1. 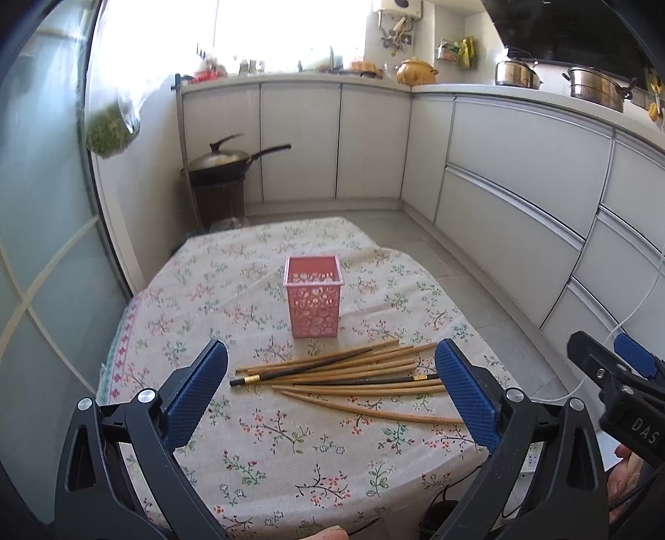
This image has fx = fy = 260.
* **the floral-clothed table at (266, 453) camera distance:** 22.4 centimeters
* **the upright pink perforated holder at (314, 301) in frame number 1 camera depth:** 33.5 centimeters
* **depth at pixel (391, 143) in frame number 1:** 127.0 centimeters
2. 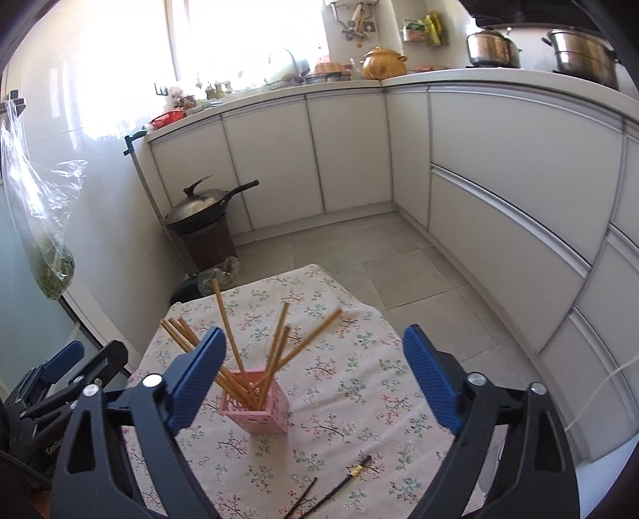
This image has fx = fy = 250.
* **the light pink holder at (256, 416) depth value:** 28.1 centimeters
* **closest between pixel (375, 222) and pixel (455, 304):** Pixel (455, 304)
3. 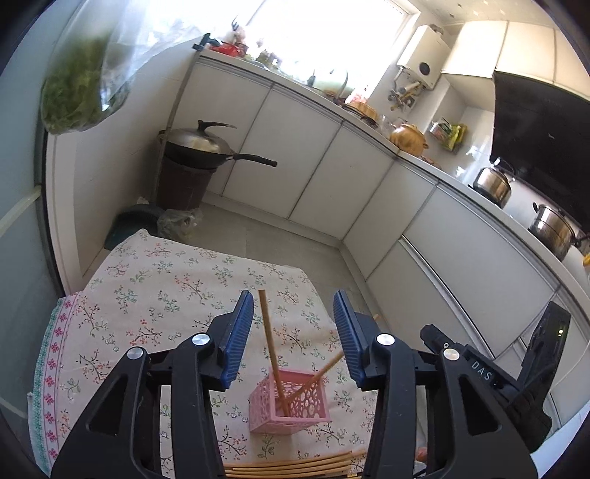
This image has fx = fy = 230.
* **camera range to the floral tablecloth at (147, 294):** 33.1 centimeters
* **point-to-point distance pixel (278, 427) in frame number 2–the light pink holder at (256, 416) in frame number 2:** 5.1 centimeters
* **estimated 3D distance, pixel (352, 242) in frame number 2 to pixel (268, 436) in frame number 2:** 101.2 centimeters
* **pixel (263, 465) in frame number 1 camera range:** 21.2 centimeters
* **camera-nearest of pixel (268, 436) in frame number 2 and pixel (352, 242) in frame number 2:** Pixel (268, 436) in frame number 2
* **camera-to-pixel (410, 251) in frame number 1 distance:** 113.6 centimeters
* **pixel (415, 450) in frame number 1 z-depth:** 22.9 centimeters
